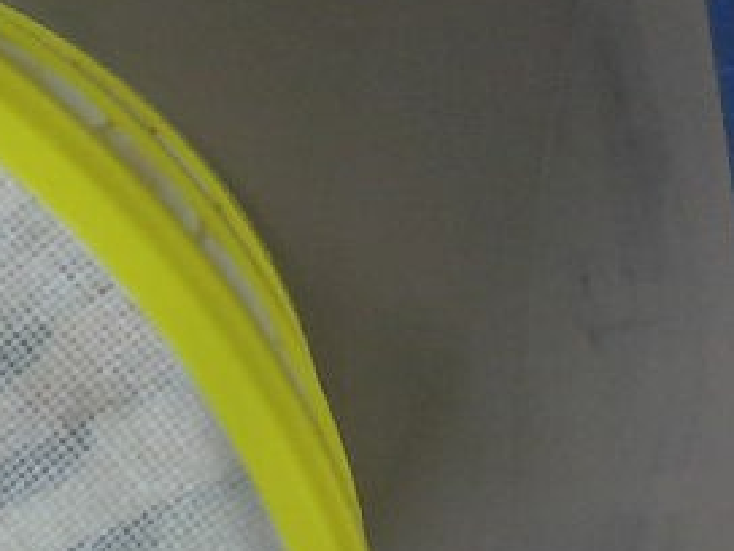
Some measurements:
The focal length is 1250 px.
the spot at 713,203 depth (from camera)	9.7 inches.
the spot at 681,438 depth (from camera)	10.0 inches.
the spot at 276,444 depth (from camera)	4.9 inches.
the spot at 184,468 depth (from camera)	6.0 inches.
